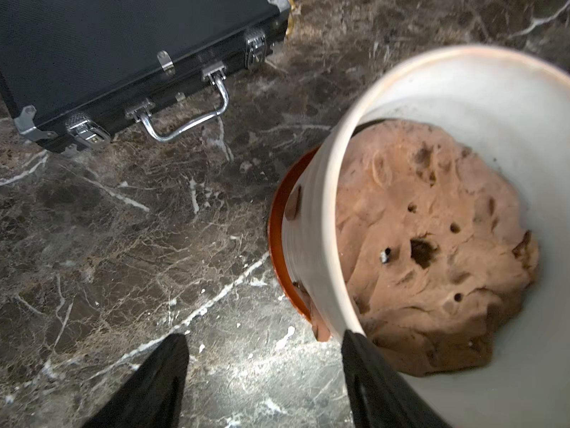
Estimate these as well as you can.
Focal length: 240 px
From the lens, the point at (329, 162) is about 120 millimeters away.
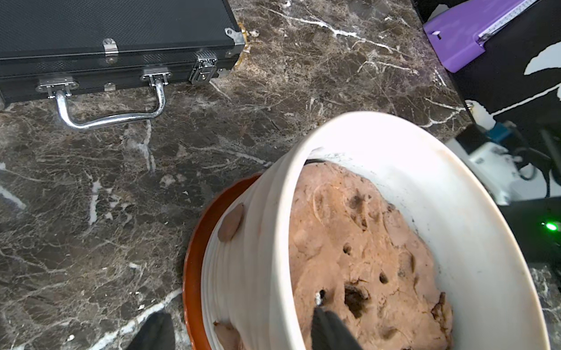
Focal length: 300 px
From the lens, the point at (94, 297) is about 242 millimeters away.
